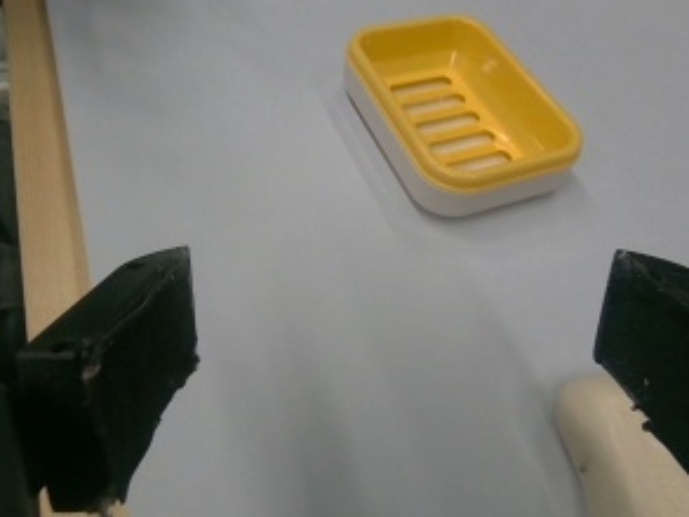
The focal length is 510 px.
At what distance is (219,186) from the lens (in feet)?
0.874

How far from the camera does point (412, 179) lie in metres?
0.253

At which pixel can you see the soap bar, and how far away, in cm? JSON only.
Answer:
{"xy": [624, 459], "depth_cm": 17.4}

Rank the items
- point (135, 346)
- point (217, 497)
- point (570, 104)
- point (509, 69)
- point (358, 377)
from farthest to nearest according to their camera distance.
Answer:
point (570, 104) > point (509, 69) > point (358, 377) > point (217, 497) > point (135, 346)

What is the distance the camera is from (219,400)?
20.4cm

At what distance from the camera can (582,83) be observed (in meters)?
0.350

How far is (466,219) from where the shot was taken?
26.9 centimetres

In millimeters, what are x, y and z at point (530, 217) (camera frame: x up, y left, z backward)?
(22, -100, -275)

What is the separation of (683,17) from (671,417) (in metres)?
0.468

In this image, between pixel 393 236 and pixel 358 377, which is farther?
pixel 393 236

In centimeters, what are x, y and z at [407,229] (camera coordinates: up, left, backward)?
(1.5, -3.3, -26.2)

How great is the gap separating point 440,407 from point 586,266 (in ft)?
0.370

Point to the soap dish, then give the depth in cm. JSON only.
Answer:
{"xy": [457, 102], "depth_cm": 30.8}

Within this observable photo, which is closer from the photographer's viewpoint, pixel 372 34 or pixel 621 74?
pixel 372 34

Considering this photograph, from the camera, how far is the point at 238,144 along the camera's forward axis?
0.284 metres

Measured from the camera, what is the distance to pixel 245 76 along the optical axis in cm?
31.8

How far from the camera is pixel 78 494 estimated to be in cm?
6.6

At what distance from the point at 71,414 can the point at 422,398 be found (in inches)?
6.65

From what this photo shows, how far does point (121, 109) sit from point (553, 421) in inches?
10.87
